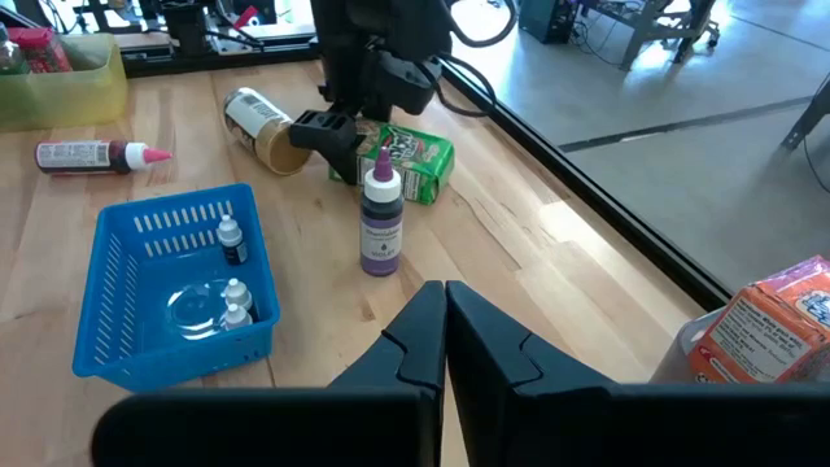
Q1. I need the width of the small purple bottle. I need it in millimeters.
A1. 31 millimetres

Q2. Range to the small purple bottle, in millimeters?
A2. 317 millimetres

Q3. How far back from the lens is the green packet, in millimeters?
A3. 448 millimetres

